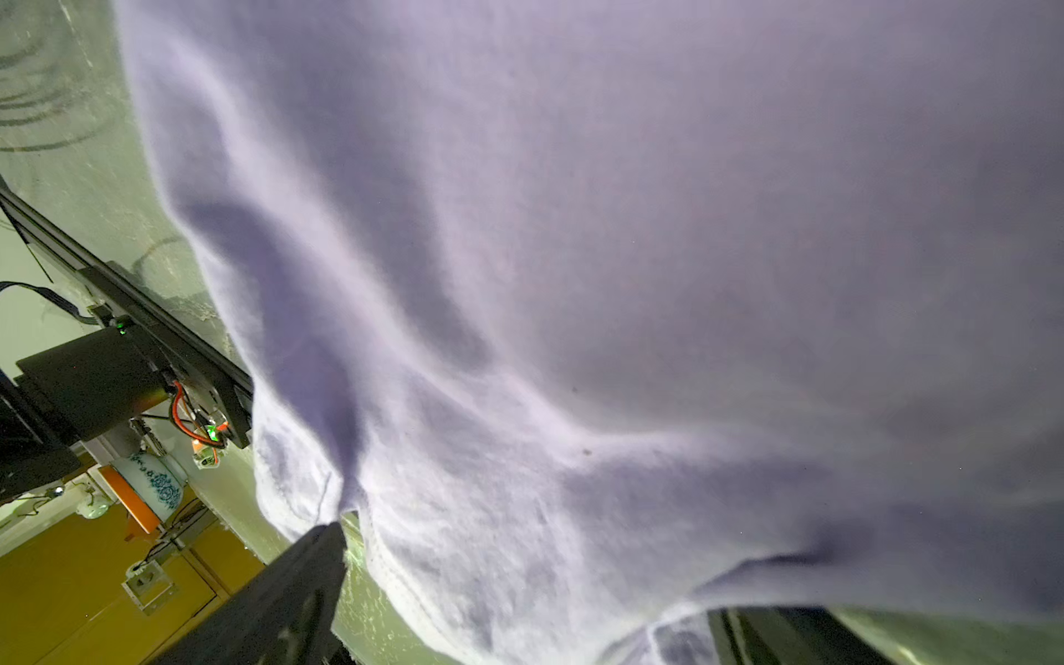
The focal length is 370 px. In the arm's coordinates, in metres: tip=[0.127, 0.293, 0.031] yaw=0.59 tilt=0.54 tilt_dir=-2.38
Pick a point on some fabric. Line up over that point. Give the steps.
Fabric: pixel (740, 199)
Where the gripper would land: (547, 501)
Offset right in the picture: about 0.025 m
Offset up in the picture: about 0.078 m
Picture right, in the arm's axes = (cos(yaw), sin(yaw)) = (cos(0.59), sin(0.59)) = (0.831, 0.556)
Picture up, in the arm's axes = (-sin(yaw), cos(yaw)) = (-0.556, 0.831)
Move = offset right * picture right + offset up * picture up = 0.025 * (0.831, 0.556) + 0.078 * (-0.556, 0.831) = (-0.023, 0.079) m
New position = tip + move = (0.127, 0.293) + (-0.023, 0.079) = (0.104, 0.372) m
Distance to move = sqrt((-0.023)^2 + 0.079^2) = 0.082 m
Lined up already (within 0.02 m)? 0.082 >= 0.02, so no
